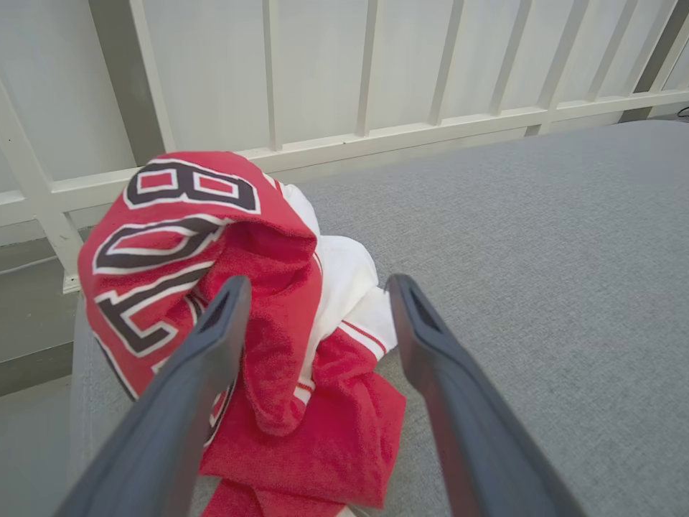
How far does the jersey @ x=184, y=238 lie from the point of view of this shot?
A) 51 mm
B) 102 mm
B) 102 mm
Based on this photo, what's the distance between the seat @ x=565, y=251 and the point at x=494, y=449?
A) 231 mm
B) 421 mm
A) 231 mm
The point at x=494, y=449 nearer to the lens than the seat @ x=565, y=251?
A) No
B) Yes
B) Yes
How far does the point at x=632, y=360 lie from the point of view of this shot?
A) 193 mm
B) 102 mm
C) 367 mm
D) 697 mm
A) 193 mm
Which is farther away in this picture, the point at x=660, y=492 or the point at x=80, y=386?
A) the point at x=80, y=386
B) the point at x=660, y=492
A) the point at x=80, y=386
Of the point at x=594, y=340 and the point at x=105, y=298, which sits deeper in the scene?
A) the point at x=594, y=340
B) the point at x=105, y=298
A) the point at x=594, y=340
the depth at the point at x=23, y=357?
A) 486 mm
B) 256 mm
A) 486 mm
